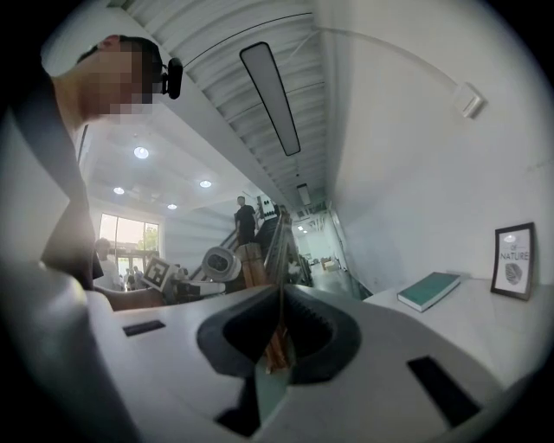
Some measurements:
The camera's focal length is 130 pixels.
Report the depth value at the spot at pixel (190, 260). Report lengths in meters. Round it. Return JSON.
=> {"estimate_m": 2.0}
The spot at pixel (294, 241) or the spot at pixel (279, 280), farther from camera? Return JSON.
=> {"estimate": "spot at pixel (294, 241)"}
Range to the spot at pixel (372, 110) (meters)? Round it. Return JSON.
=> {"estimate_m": 0.6}
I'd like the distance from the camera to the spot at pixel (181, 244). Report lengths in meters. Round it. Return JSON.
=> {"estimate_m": 1.9}
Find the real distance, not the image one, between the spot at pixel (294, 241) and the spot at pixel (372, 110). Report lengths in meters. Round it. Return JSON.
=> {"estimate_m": 2.9}
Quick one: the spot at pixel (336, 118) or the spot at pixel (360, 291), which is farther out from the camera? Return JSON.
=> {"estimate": "spot at pixel (360, 291)"}
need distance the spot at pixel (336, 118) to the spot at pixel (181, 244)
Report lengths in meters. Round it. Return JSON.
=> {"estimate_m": 2.9}
